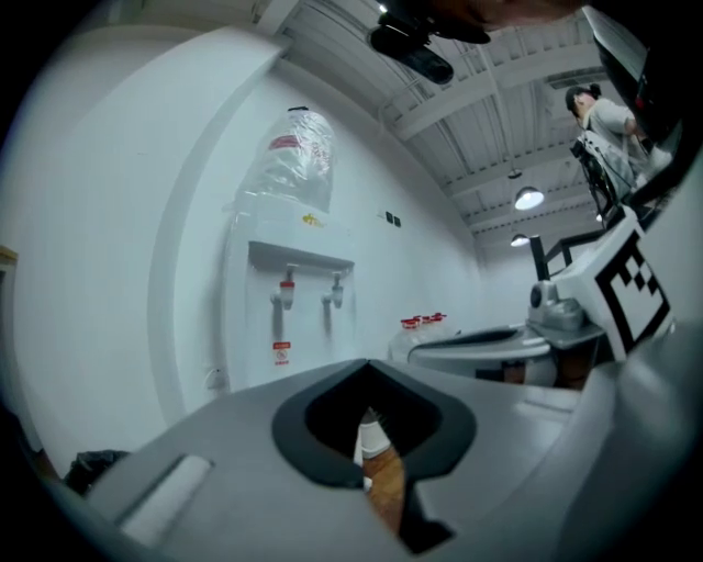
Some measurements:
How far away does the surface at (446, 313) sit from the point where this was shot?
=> Around 1.854 meters.
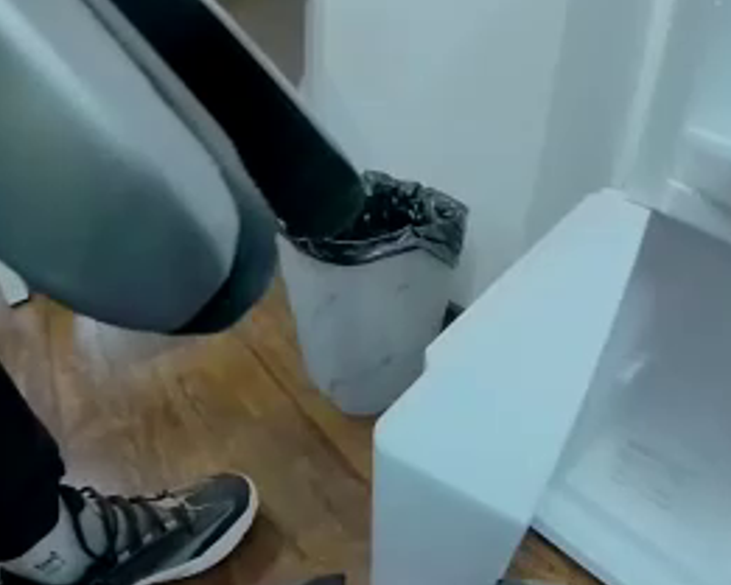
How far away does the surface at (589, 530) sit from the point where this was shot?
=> Around 0.366 meters.
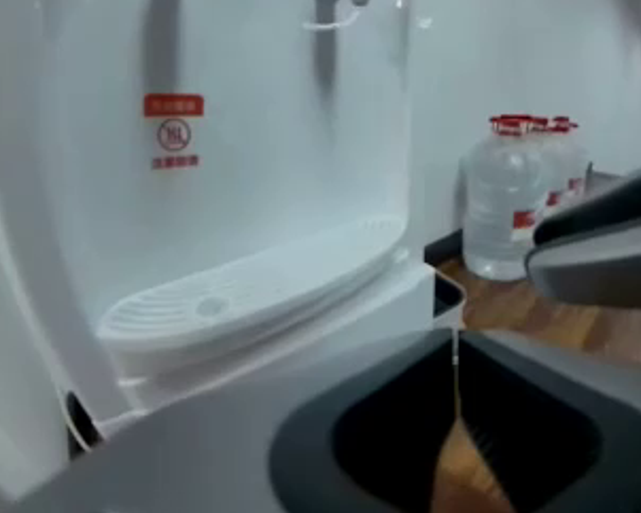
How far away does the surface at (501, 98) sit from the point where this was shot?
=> Around 0.920 meters.
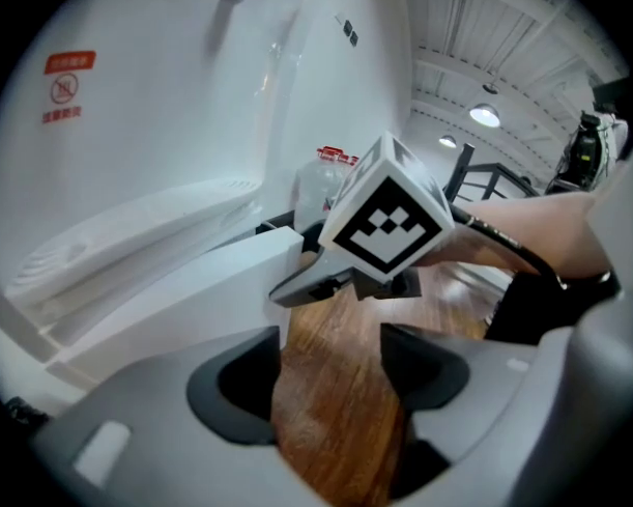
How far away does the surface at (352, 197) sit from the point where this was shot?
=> Around 0.074 meters.
